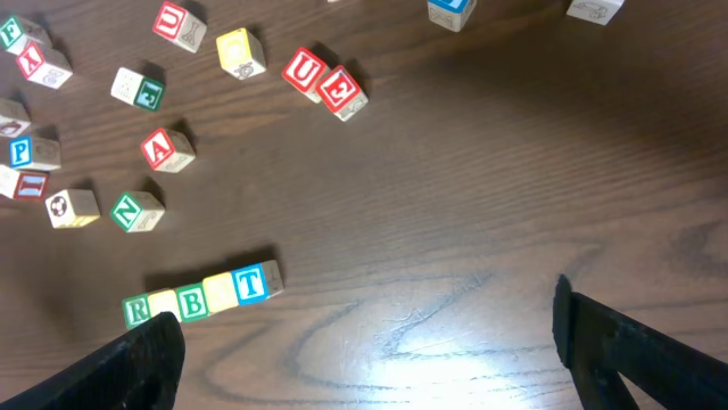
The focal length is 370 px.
Q1. From the fingertips, how far forward (along the gripper axis) is the pale block located at (72, 205)? Use inches. Tell me briefly.
A1. 10.0 in.

Q2. Is the pale yellow cube located at (221, 296) beyond where the jaws end up after a 3 in advance along their pointing direction? Write 1 for yes and 0 for no.
A2. 1

Q3. Left of the end effector or right of it, where's the pale yellow cube located at (221, 296)? Tell me briefly.
A3. Looks like left.

Q4. Should the TCP slide left or right to align with the pale block located at (72, 205)? Tell me briefly.
A4. Should be left.

